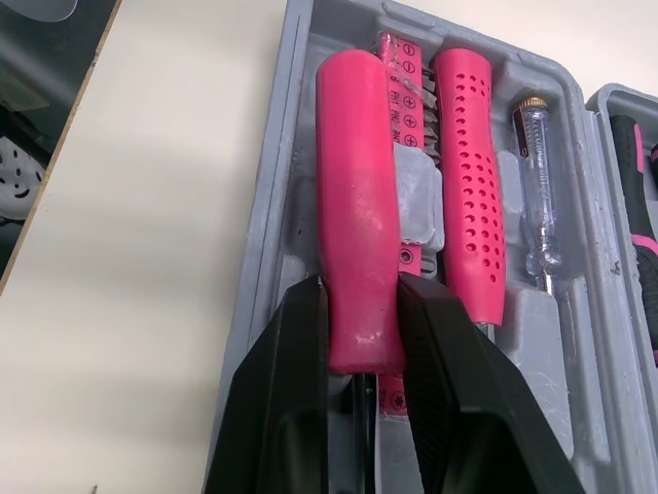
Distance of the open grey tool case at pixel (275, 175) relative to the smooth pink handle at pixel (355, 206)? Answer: I'd say 2.5 cm.
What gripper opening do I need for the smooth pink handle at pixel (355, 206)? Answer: Best guess: 1.9 cm.
